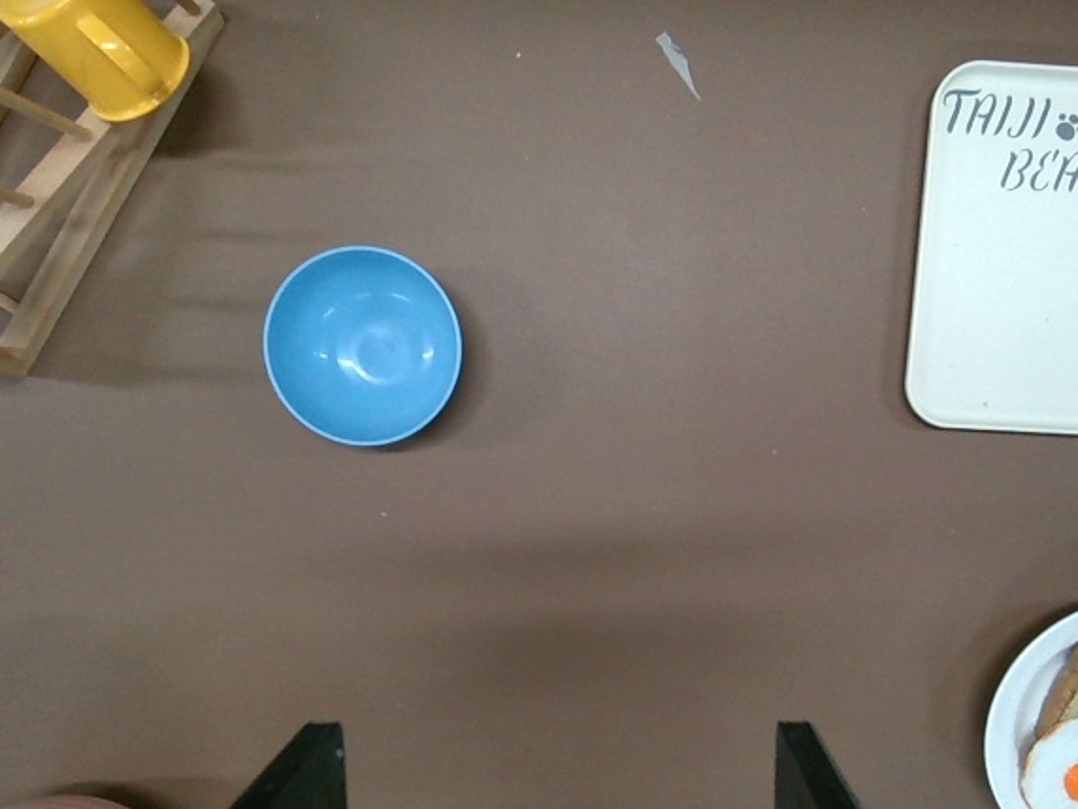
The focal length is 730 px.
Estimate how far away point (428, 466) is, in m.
0.554
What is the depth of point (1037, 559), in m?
0.567
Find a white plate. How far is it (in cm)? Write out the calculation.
Location: (1061, 287)
Edge pixels: (1054, 433), (1074, 68)
Size in the image = √((1074 - 1054)² + (433 - 68)²) = 366 px
Physical size ≈ 26.7 cm
Depth = focal length · physical size / size in the image = 730 · 26.7 / 366 = 53.3 cm
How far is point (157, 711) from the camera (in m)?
0.569
